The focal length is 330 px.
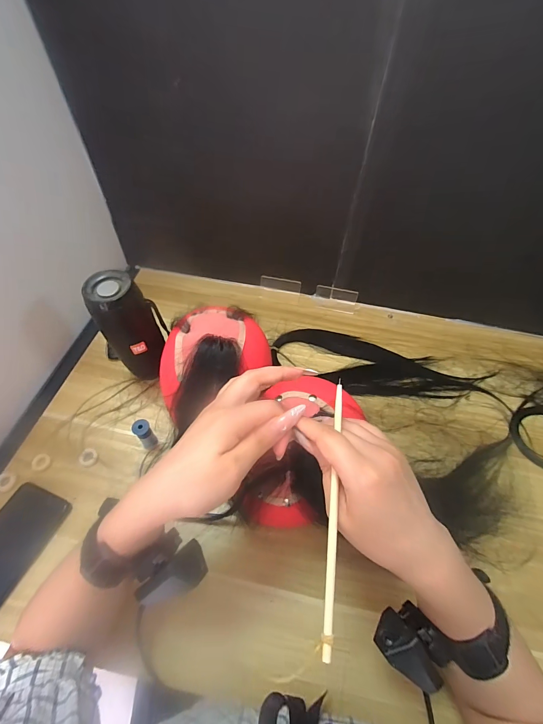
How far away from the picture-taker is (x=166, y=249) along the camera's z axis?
0.65 meters

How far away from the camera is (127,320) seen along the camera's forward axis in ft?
1.45

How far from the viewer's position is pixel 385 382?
550 millimetres

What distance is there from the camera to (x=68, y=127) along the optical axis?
0.48 metres

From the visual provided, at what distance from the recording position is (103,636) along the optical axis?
310mm

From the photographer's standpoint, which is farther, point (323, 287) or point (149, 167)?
point (323, 287)

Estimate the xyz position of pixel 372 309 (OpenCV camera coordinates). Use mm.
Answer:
(198, -102, 640)

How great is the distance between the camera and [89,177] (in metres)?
0.54

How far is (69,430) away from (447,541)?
48.7 centimetres

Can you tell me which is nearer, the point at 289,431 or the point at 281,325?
the point at 289,431

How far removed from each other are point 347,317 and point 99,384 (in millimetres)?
454

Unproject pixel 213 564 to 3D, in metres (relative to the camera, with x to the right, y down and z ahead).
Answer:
(-0.070, 0.243, 0.390)

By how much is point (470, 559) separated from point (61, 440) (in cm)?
57.0

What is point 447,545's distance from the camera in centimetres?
23.7

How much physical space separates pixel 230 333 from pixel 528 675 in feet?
1.43

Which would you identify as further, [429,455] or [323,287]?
[323,287]

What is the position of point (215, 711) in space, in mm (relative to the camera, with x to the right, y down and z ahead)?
(-47, 292, 272)

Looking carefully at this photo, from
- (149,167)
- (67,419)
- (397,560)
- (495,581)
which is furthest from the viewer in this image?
(149,167)

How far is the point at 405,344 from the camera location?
595mm

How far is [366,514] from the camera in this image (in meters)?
0.22

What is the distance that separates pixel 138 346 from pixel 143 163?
0.32 m

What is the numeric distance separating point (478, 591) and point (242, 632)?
24.9cm

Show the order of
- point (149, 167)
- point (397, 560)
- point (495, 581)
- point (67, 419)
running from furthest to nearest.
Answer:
point (149, 167) → point (67, 419) → point (495, 581) → point (397, 560)
